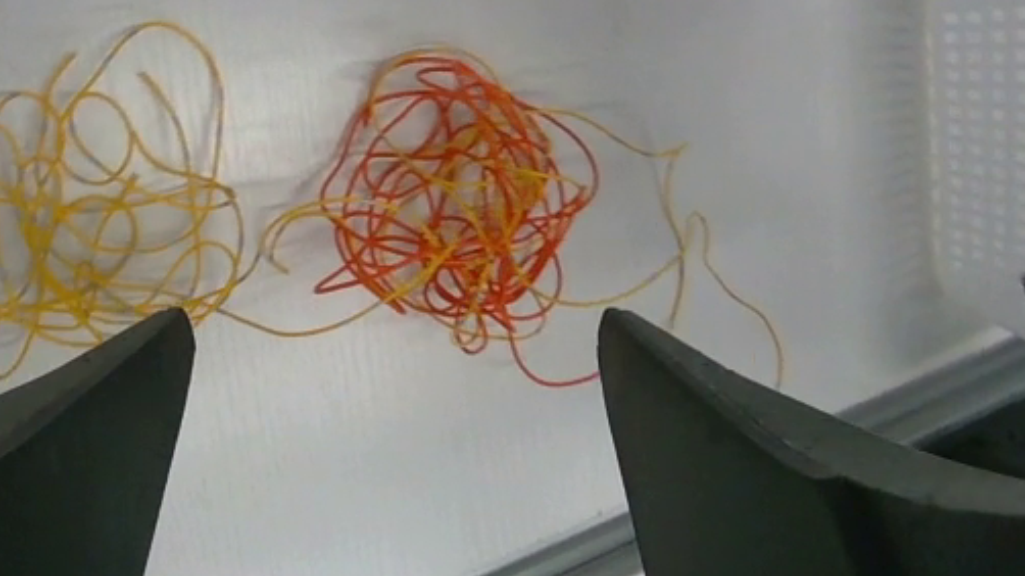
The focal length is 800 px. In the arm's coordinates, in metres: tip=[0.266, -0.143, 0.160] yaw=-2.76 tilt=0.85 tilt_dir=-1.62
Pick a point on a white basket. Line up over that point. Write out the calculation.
White basket: at (1001, 166)
Where the gripper would land: (213, 232)
Error right in the image ~ 0.411 m
Error up in the image ~ 0.016 m
Image right, in the arm's axes = (cos(yaw), sin(yaw)) = (cos(-2.76), sin(-2.76)) = (-0.928, -0.372)
Image up, in the arm's axes = (-sin(yaw), cos(yaw)) = (0.372, -0.928)
Move = error right * image right + error up * image up = 0.411 * (-0.928, -0.372) + 0.016 * (0.372, -0.928) = (-0.375, -0.168) m
Goal = tip + move = (0.266, -0.143) + (-0.375, -0.168) = (-0.109, -0.311) m
Length of the move = sqrt((-0.375)**2 + (-0.168)**2) = 0.411 m
Already lined up (within 0.02 m)? 0.411 >= 0.02, so no
